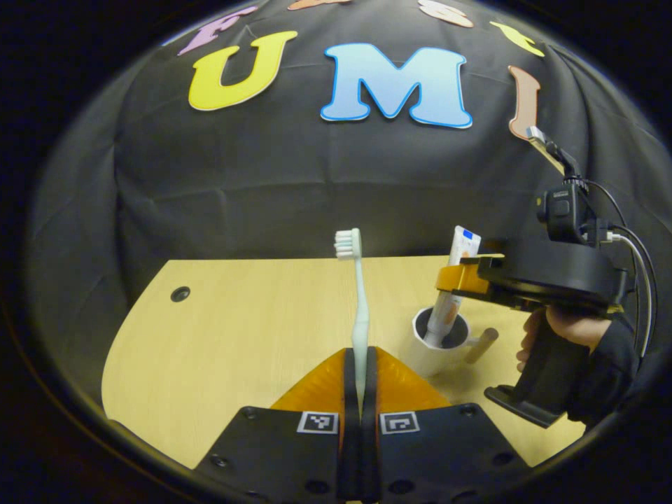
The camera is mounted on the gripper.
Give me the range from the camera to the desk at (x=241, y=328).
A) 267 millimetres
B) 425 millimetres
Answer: B
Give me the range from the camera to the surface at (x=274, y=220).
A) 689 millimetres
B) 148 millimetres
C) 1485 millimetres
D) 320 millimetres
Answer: A
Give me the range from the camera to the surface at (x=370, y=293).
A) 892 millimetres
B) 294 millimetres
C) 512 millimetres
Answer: C
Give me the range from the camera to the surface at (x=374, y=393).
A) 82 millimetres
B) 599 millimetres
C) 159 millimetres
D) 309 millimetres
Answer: A
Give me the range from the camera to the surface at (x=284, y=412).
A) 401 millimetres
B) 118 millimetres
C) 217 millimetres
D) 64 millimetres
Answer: D
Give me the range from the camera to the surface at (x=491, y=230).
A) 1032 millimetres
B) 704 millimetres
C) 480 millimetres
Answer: B
